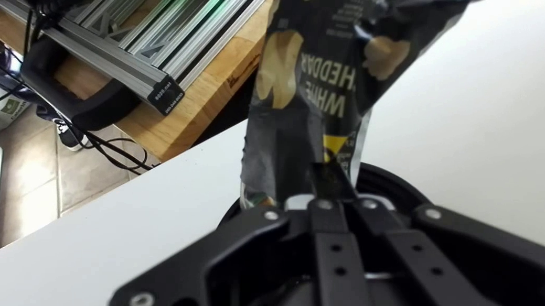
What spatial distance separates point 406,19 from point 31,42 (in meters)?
0.61

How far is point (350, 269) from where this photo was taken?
9.1cm

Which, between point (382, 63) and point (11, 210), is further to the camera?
point (11, 210)

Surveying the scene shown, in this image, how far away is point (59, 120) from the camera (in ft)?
4.83

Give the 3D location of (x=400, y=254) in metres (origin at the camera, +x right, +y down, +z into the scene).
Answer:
(0.031, 0.025, 0.096)

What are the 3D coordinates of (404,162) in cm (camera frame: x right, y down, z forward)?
(11.4, 0.8, 34.2)

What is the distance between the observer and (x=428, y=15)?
13.1 centimetres

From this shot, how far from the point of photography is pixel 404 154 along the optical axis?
13.59 inches

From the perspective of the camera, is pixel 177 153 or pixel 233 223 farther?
pixel 177 153

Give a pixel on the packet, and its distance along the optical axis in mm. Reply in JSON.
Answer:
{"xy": [324, 55], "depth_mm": 159}

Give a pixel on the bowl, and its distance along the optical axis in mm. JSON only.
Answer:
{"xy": [389, 182], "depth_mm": 279}

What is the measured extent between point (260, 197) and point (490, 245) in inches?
4.37

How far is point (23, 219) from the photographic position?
1.43m

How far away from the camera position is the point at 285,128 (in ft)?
0.60

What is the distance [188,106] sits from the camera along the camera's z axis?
0.45 metres

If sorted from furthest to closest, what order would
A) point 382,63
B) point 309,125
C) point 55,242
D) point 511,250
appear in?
1. point 55,242
2. point 309,125
3. point 382,63
4. point 511,250

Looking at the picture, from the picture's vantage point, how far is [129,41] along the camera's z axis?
488 millimetres

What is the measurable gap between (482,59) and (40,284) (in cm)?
49.1

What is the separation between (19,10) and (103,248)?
0.49 meters
